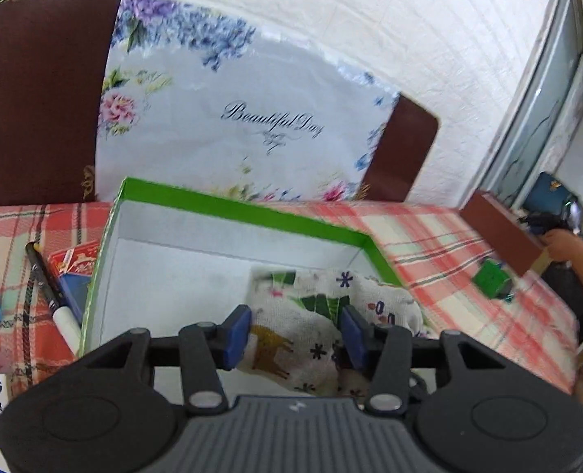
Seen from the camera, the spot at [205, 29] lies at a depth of 11 inches.
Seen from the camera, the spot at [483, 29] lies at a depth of 21 inches.
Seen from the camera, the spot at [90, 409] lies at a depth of 2 inches.
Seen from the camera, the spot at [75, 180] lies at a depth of 12 inches.
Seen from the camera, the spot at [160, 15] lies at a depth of 9 inches.
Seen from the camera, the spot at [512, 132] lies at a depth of 37 inches.
